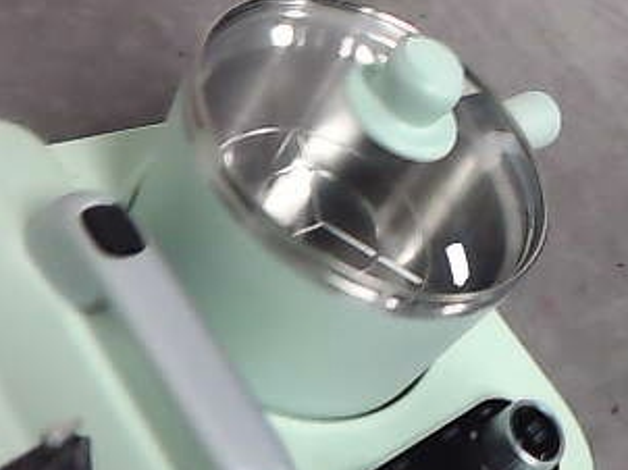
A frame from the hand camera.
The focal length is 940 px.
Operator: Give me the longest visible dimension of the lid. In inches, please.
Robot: 6.0 inches
